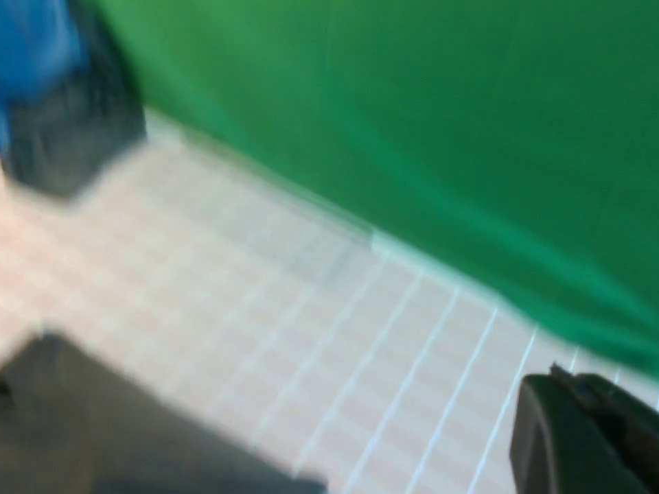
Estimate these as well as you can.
### the depth at the spot at pixel (x=381, y=346)?
A. 34 cm
B. 64 cm
B.

### Figure out whether the spot at pixel (x=88, y=65) or the spot at pixel (x=378, y=335) is nearer the camera.
A. the spot at pixel (x=378, y=335)
B. the spot at pixel (x=88, y=65)
A.

### How long would a straight line from the spot at pixel (x=381, y=346) to the spot at pixel (x=296, y=372) be?
A. 29 cm
B. 9 cm
C. 50 cm
D. 17 cm
B.

### Between the spot at pixel (x=378, y=335) and the spot at pixel (x=88, y=65), what's the distance?
A. 25 cm
B. 73 cm
C. 51 cm
D. 36 cm
C.

### For this image, determine the depth of the spot at pixel (x=449, y=365).
A. 64 cm
B. 28 cm
C. 97 cm
D. 42 cm
A.

### Could you check if the spot at pixel (x=541, y=166) is closer to the camera than 100 cm?
A. No
B. Yes
B.

### For this image, determine the depth of the spot at pixel (x=234, y=290).
A. 31 cm
B. 66 cm
B.

